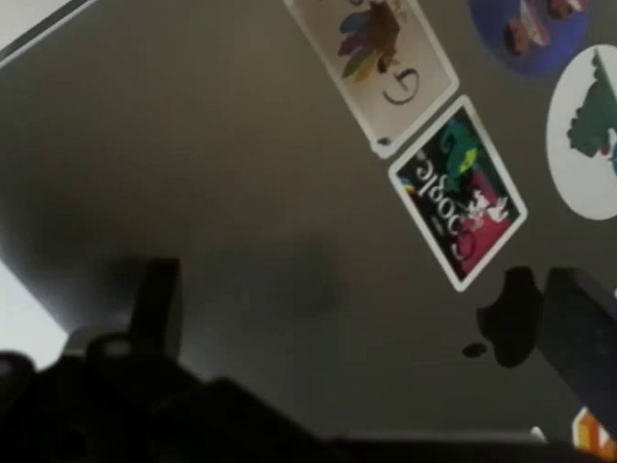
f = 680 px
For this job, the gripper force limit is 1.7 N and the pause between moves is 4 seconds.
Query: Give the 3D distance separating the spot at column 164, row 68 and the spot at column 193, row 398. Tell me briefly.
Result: Somewhere around 8 cm.
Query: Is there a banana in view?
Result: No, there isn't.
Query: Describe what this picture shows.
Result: A dark grey laptop lid with a black Apple logo and several colourful stickers is seen close up, with dark gripper parts at the edges of the view.
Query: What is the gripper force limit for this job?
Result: The gripper force limit is 1.7 N.
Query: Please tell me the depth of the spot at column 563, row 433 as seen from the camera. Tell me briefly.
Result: Roughly 24 cm from the viewpoint.
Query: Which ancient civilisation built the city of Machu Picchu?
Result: Machu Picchu was built by the Inca.
